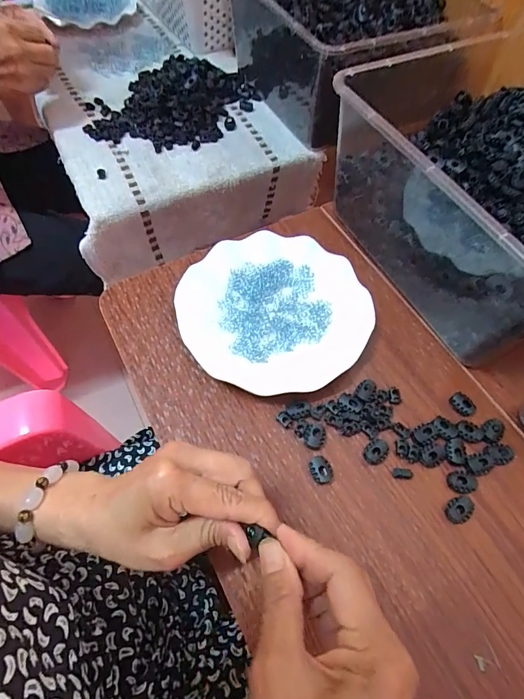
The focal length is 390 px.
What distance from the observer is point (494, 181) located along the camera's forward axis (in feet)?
1.351

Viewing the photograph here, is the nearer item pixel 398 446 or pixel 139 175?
pixel 398 446

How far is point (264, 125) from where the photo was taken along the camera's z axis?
58.6 centimetres

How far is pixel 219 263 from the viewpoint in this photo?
1.315ft

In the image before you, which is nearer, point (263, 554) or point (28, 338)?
point (263, 554)

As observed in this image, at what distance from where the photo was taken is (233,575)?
28.9 cm

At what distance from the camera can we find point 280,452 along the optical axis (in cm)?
33.7

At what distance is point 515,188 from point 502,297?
169 mm

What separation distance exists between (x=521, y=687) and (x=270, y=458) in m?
0.228

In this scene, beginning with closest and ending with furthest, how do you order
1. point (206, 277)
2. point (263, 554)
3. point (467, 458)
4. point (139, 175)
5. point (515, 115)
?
point (263, 554) → point (467, 458) → point (206, 277) → point (515, 115) → point (139, 175)

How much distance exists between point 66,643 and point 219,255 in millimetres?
329

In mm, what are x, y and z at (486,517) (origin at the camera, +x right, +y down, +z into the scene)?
(183, 136, 315)

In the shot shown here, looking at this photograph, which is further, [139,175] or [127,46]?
[127,46]

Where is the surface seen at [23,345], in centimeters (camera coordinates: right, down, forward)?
(-47.5, -0.7, 77.1)

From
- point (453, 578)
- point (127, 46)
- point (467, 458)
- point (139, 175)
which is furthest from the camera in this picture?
point (127, 46)

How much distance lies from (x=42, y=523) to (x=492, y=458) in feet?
1.147

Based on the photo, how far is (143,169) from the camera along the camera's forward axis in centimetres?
52.8

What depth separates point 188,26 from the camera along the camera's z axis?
62.8cm

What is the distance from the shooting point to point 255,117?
23.69 inches

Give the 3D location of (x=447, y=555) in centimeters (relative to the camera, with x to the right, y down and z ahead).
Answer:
(14.5, 16.1, 30.3)

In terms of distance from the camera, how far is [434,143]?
438mm

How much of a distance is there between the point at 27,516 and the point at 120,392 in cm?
67.7

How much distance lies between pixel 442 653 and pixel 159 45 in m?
0.906
